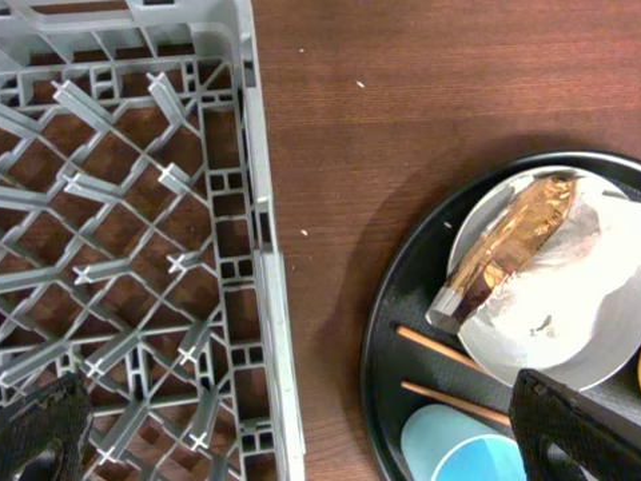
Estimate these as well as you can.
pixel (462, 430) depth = 300 mm
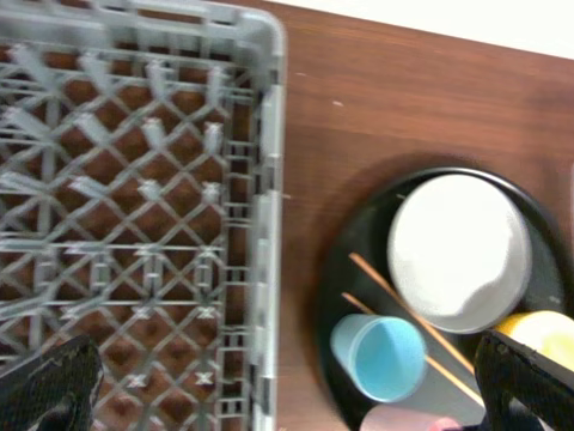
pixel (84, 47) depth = 400 mm
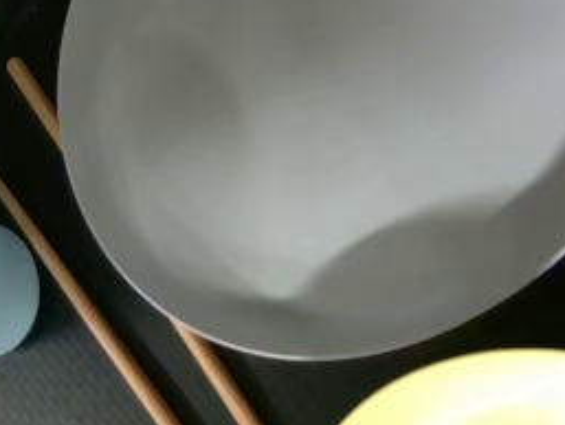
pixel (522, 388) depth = 202 mm
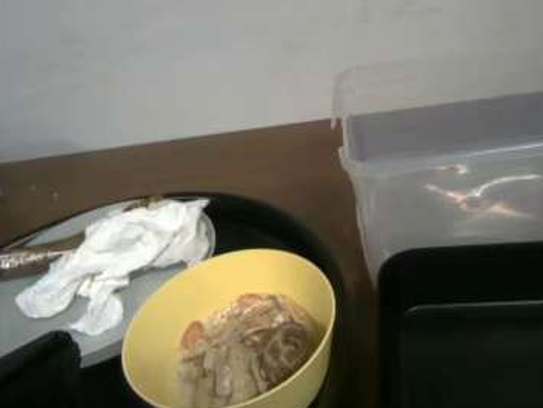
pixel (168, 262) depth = 392 mm
